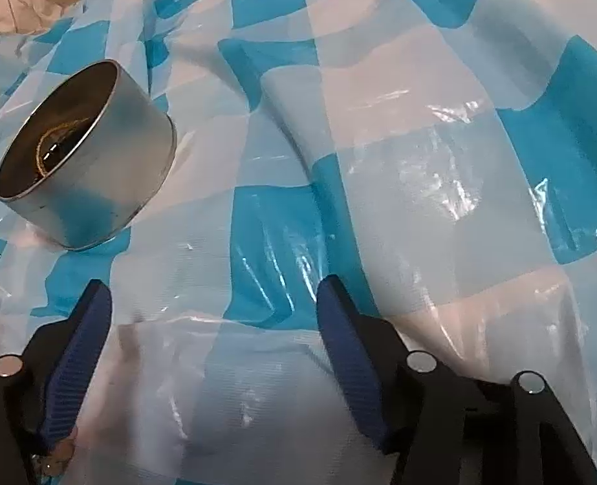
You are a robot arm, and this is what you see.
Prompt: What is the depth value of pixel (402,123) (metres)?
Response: 0.123 m

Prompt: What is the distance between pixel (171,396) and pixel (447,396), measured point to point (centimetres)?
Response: 8.2 cm

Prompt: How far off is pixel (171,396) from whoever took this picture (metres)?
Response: 0.114 m

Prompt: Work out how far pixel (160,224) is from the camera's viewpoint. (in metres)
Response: 0.160 m

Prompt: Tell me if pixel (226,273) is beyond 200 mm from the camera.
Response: no

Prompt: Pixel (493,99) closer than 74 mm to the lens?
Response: no

